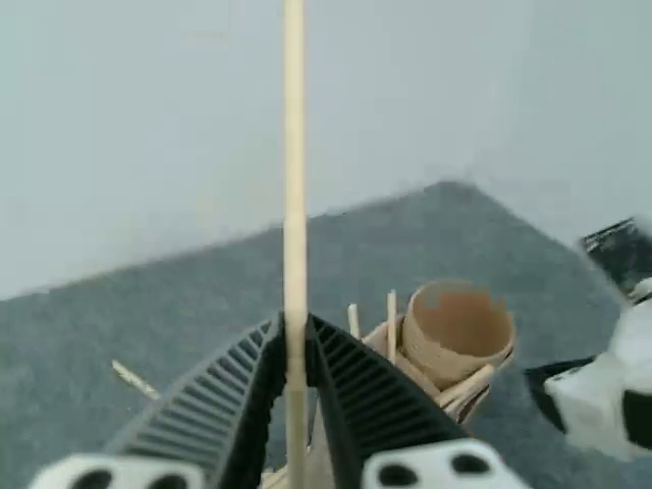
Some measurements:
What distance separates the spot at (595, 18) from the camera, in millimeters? 605
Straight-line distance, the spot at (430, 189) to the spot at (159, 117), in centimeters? 41.9
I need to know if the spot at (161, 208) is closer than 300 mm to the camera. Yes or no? No.
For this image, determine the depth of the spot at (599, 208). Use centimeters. 67.1
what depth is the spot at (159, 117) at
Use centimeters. 53.1
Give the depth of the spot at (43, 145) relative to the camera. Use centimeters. 49.5
